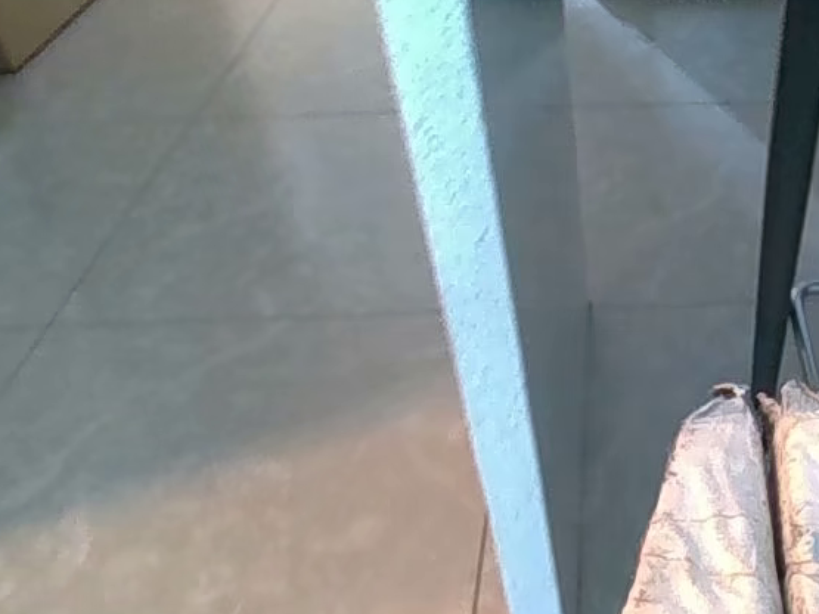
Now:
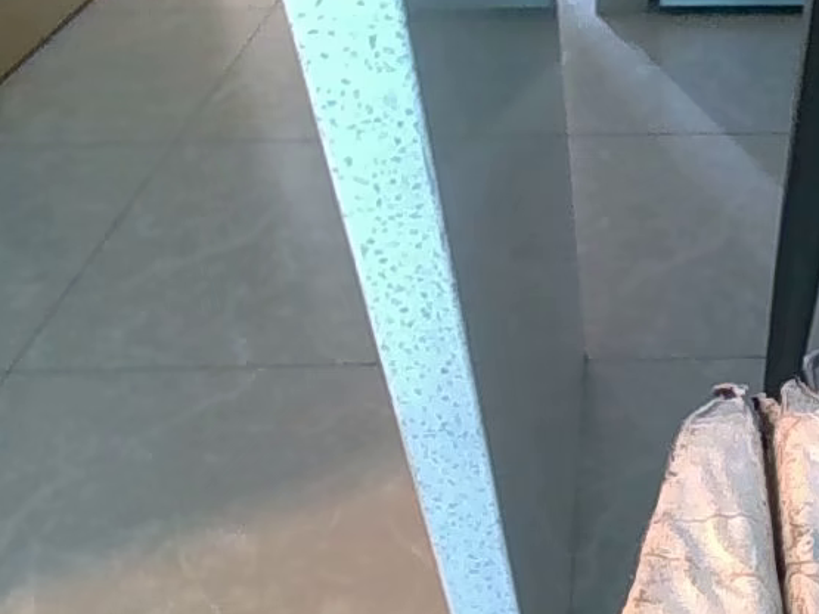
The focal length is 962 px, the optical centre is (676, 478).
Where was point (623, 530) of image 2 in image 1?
[628, 462]
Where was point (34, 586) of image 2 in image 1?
[85, 510]
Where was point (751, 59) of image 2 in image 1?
[741, 35]
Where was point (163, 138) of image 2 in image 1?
[181, 115]
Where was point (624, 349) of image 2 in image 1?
[625, 297]
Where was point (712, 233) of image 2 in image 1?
[705, 193]
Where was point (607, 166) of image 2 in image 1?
[605, 134]
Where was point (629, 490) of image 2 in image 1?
[630, 421]
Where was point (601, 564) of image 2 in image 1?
[608, 483]
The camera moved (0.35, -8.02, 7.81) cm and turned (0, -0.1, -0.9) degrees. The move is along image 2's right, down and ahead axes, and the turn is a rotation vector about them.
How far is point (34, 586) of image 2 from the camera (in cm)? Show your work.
Match in image 1: (85, 510)
Lens distortion: too large to triangulate
Depth: about 91.5 cm
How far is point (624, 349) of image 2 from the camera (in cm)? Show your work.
Match in image 1: (625, 297)
Lens distortion: small
Corrected for the turn = (625, 297) rotated by (0, 0.1, 0.9) degrees = (630, 296)
Parallax in y = 296 - 349 = -53 px
Pixels from centre = 296 - 478 = -182 px
Depth = (focal length * move down - pixels from centre * move ahead) / parallax = (962 * (-8.02) - (-182) * 7.81) / (-53) = (-7715.24 - (-1421.42)) / (-53) = -6293.82 / (-53) = 118.8 cm
